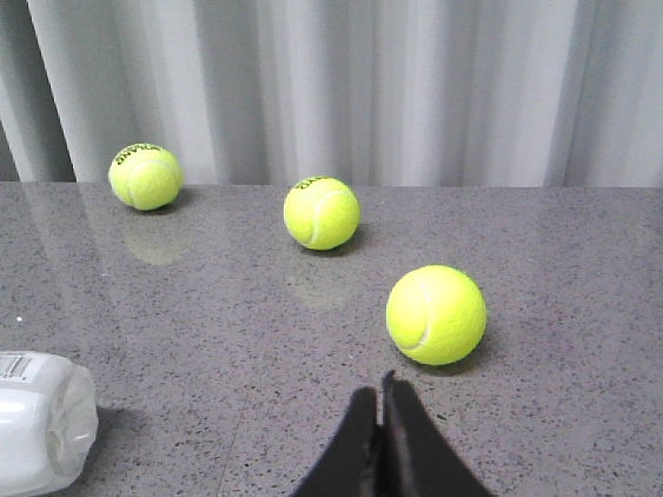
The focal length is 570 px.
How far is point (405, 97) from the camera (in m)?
0.64
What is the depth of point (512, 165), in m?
0.68
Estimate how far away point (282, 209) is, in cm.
63.0
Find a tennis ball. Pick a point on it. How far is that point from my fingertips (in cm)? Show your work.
Where the fingertips would meet: at (384, 426), depth ~ 11.7 cm
Tennis ball: at (436, 305), depth ~ 36.3 cm
Ahead = object depth - fingertip depth = 36.3 - 11.7 = 24.6 cm
Right of the fingertips ~ 3.4 cm
Down from the fingertips ~ -1.0 cm
Straight-line distance = sqrt(ahead**2 + right**2 + down**2) = sqrt(24.6**2 + 3.4**2 + (-1.0)**2) = 24.9 cm
